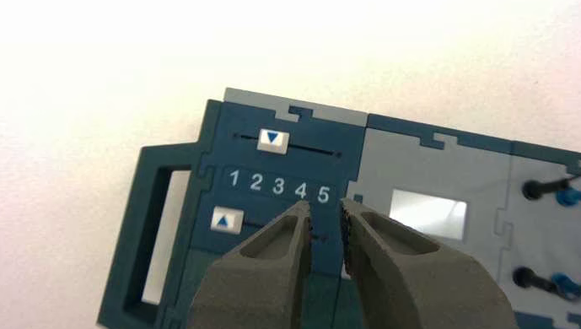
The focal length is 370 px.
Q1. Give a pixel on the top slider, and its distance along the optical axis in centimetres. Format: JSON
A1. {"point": [271, 138], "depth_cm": 24.2}

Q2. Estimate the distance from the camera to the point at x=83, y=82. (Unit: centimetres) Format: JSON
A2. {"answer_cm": 34.7}

